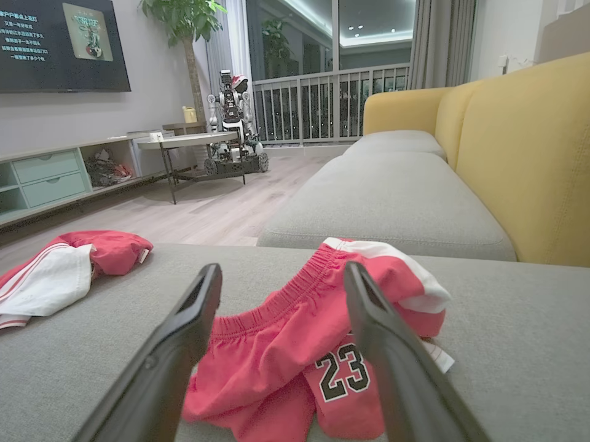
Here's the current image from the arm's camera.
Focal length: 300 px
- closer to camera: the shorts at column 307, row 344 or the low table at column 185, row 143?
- the shorts
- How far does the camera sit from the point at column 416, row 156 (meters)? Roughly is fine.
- approx. 1.4 meters
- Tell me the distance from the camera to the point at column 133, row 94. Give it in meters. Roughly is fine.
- approx. 2.9 meters
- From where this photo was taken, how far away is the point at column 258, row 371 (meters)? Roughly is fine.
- approx. 0.2 meters
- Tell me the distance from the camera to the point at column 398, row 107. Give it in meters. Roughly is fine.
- approx. 2.8 meters
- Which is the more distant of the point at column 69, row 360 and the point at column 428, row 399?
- the point at column 69, row 360
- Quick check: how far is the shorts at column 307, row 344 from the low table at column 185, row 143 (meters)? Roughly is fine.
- approx. 2.3 meters
